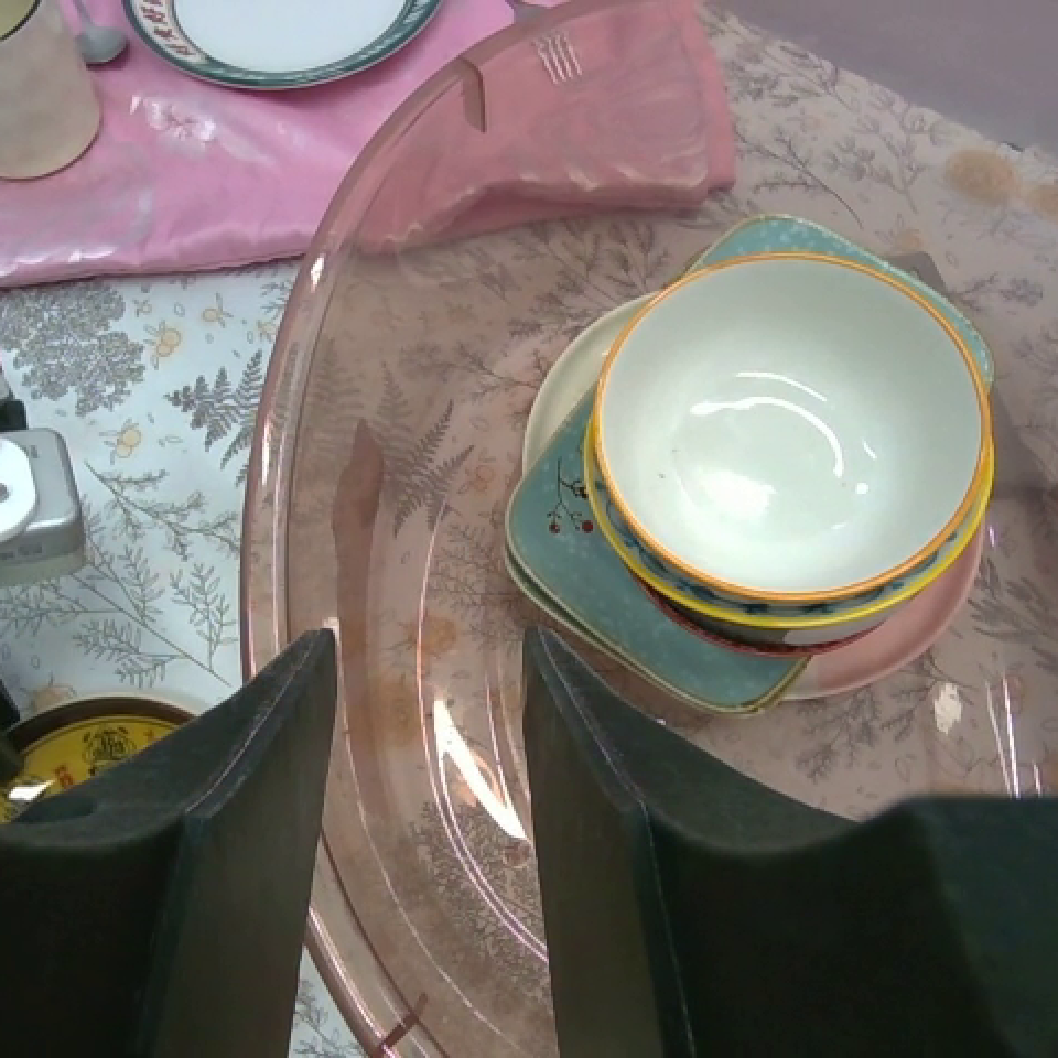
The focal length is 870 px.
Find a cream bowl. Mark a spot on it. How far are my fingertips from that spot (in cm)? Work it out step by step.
Where the fingertips would meet: at (426, 650), depth ≈ 14.9 cm
Cream bowl: at (794, 428), depth ≈ 26.8 cm
Ahead = object depth − fingertip depth = 26.8 − 14.9 = 11.9 cm
Right of the fingertips ≈ 11.3 cm
Down from the fingertips ≈ -5.3 cm
Distance = √(ahead² + right² + down²) = √(11.9² + 11.3² + (-5.3)²) = 17.2 cm
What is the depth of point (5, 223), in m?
0.468
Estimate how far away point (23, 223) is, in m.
0.467
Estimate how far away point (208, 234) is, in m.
0.448
